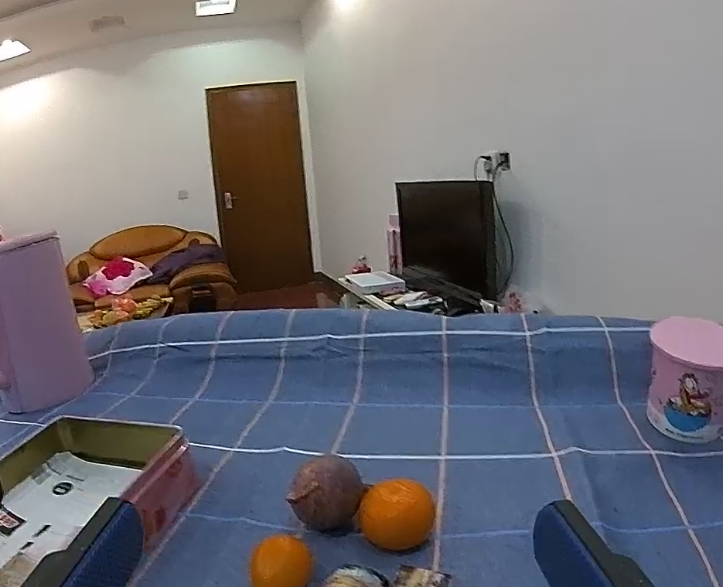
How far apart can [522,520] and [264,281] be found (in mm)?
4495

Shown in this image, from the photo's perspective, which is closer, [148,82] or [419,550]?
[419,550]

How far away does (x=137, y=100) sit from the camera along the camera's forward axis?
387.5cm

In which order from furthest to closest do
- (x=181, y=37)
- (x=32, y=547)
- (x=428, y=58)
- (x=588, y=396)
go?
(x=181, y=37)
(x=428, y=58)
(x=588, y=396)
(x=32, y=547)

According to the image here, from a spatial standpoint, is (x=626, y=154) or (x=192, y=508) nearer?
(x=192, y=508)

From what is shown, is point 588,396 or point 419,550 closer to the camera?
point 419,550

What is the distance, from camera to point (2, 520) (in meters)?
0.260

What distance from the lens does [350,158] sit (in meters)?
3.442

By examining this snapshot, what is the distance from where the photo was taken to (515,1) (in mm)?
1431

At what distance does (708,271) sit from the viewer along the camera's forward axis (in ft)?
3.050

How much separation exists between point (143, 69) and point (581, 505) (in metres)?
4.798

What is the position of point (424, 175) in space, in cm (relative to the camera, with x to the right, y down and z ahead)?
(32.3, -61.4, 238.8)

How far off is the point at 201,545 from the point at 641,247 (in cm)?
128.6

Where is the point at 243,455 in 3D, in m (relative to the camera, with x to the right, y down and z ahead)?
(-0.098, 0.134, 0.371)

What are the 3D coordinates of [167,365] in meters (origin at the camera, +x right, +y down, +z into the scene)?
(-0.240, 0.084, 0.548)

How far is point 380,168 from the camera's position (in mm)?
2951

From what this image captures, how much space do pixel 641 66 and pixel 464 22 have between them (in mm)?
966

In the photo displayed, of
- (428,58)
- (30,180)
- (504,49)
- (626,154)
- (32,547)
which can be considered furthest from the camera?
(30,180)

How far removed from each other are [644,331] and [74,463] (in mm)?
583

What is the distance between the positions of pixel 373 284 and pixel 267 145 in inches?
105.15

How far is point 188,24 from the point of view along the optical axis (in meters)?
3.807

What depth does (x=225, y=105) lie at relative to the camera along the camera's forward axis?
419.4cm

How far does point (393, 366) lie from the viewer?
48.8 cm
